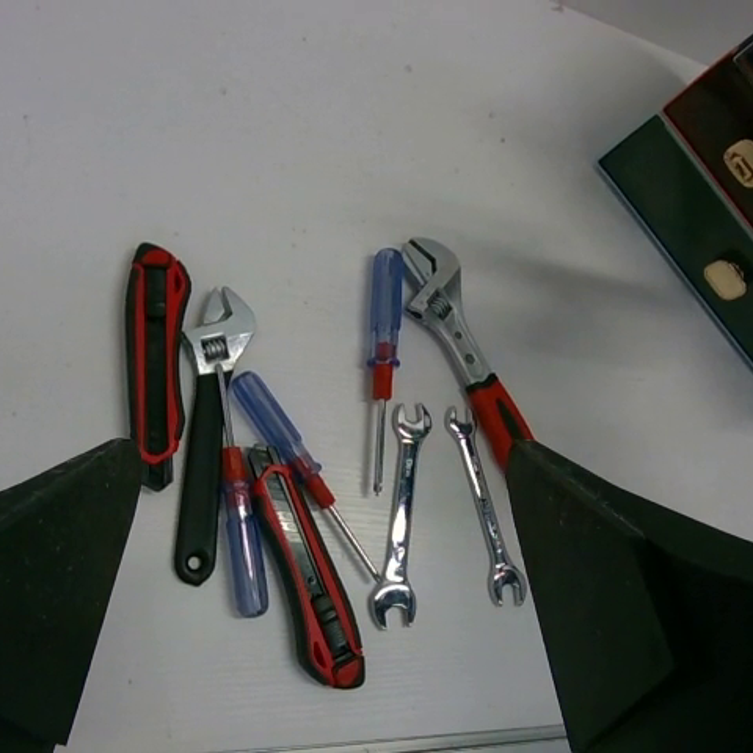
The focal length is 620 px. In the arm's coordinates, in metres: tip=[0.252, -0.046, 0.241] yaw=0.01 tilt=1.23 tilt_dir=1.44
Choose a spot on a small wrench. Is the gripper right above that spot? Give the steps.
Small wrench: at (392, 592)
Where the gripper would land: (188, 533)
Error right in the picture ≈ 0.135 m
Error up in the picture ≈ -0.033 m
Picture right, in the arm's axes = (cos(yaw), sin(yaw)) = (cos(0.01), sin(0.01)) = (1.000, 0.010)
Picture up, in the arm's axes = (-sin(yaw), cos(yaw)) = (-0.010, 1.000)
Move = error right * picture right + error up * picture up = 0.135 * (1.000, 0.010) + (-0.033) * (-0.010, 1.000) = (0.135, -0.032) m
Target = tip + move = (0.252, -0.046) + (0.135, -0.032) = (0.387, -0.078) m
Length of the move = sqrt(0.135^2 + (-0.032)^2) = 0.139 m
Lined up (within 0.02 m)? 0.139 >= 0.02, so no
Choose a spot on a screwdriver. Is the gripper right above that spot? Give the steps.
Screwdriver: at (276, 430)
Where the gripper would land: (188, 533)
Error right in the picture ≈ 0.049 m
Error up in the picture ≈ 0.065 m
Picture right, in the arm's axes = (cos(yaw), sin(yaw)) = (cos(0.01), sin(0.01)) = (1.000, 0.010)
Picture up, in the arm's axes = (-sin(yaw), cos(yaw)) = (-0.010, 1.000)
Move = error right * picture right + error up * picture up = 0.049 * (1.000, 0.010) + 0.065 * (-0.010, 1.000) = (0.048, 0.065) m
Target = tip + move = (0.252, -0.046) + (0.048, 0.065) = (0.300, 0.019) m
Length of the move = sqrt(0.048^2 + 0.065^2) = 0.081 m
Lined up (within 0.02 m)? 0.081 >= 0.02, so no
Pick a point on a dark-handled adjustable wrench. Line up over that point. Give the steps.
Dark-handled adjustable wrench: at (214, 344)
Where the gripper would land: (188, 533)
Error right in the picture ≈ 0.005 m
Error up in the picture ≈ 0.119 m
Picture right, in the arm's axes = (cos(yaw), sin(yaw)) = (cos(0.01), sin(0.01)) = (1.000, 0.010)
Picture up, in the arm's axes = (-sin(yaw), cos(yaw)) = (-0.010, 1.000)
Move = error right * picture right + error up * picture up = 0.005 * (1.000, 0.010) + 0.119 * (-0.010, 1.000) = (0.004, 0.119) m
Target = tip + move = (0.252, -0.046) + (0.004, 0.119) = (0.256, 0.073) m
Length of the move = sqrt(0.004^2 + 0.119^2) = 0.119 m
Lined up already (within 0.02 m)? 0.119 >= 0.02, so no
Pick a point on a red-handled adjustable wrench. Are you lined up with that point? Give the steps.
Red-handled adjustable wrench: at (430, 262)
Where the gripper would land: (188, 533)
Error right in the picture ≈ 0.165 m
Error up in the picture ≈ 0.209 m
Picture right, in the arm's axes = (cos(yaw), sin(yaw)) = (cos(0.01), sin(0.01)) = (1.000, 0.010)
Picture up, in the arm's axes = (-sin(yaw), cos(yaw)) = (-0.010, 1.000)
Move = error right * picture right + error up * picture up = 0.165 * (1.000, 0.010) + 0.209 * (-0.010, 1.000) = (0.163, 0.211) m
Target = tip + move = (0.252, -0.046) + (0.163, 0.211) = (0.415, 0.165) m
Length of the move = sqrt(0.163^2 + 0.211^2) = 0.267 m
Lined up (within 0.02 m)? 0.267 >= 0.02, so no
